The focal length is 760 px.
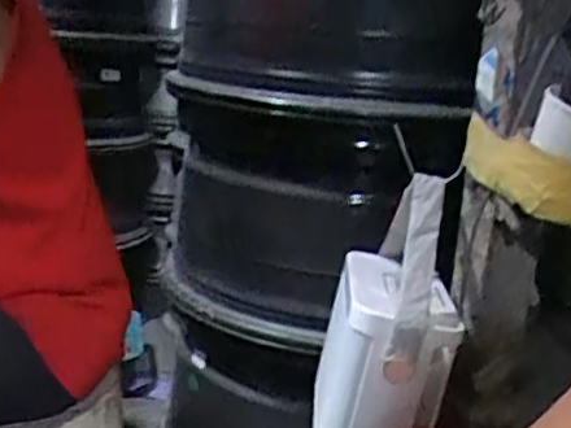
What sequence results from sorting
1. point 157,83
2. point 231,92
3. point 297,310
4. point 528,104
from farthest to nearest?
point 157,83
point 297,310
point 231,92
point 528,104

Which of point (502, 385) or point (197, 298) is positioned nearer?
point (502, 385)

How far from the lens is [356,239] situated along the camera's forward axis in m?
0.965

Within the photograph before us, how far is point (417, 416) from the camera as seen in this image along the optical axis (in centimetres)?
66.4

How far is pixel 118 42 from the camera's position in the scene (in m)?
1.293

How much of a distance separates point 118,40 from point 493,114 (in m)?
0.802

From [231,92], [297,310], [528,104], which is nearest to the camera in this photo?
[528,104]

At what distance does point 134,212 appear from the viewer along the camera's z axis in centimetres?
155.0

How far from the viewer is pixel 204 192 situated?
4.097 feet

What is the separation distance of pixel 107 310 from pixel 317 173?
0.293 meters

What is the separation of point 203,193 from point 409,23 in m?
0.552

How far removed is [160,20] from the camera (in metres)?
1.849

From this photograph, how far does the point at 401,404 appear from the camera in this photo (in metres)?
0.653

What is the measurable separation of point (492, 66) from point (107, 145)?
86.8 centimetres

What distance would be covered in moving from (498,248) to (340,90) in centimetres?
23.6

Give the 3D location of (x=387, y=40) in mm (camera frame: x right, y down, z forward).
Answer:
(105, -179, 792)

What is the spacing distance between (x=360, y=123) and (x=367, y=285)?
0.604 feet

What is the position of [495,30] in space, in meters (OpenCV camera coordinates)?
(0.179, -0.157, 0.656)

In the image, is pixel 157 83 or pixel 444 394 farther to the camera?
pixel 157 83

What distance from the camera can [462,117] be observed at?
83.2cm

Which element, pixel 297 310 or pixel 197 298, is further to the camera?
pixel 197 298

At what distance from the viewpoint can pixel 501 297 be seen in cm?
68.4

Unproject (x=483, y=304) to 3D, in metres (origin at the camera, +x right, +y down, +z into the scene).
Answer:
(0.177, 0.081, 0.688)
